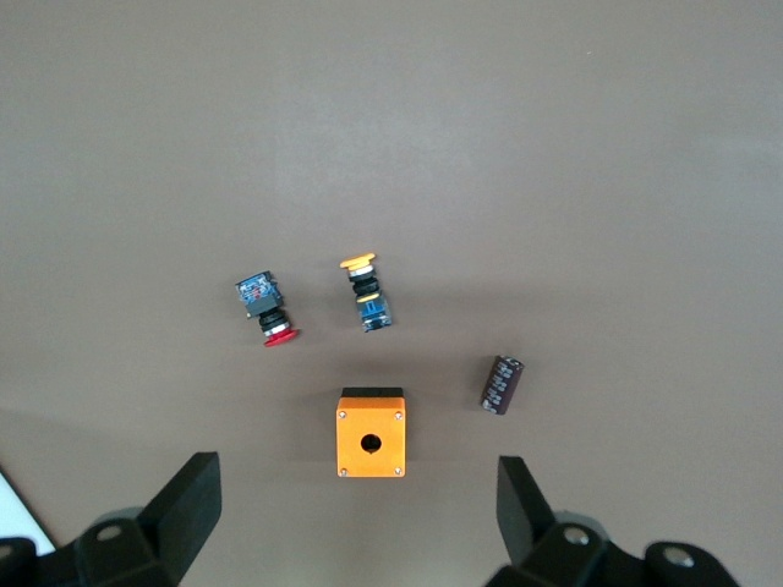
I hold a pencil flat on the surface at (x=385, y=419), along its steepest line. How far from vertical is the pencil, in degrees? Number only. 84
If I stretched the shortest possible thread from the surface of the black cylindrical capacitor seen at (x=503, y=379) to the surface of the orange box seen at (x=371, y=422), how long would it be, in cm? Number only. 9
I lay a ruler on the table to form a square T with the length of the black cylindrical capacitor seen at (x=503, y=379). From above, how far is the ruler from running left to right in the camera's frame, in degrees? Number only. 26
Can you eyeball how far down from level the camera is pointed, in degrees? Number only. 80
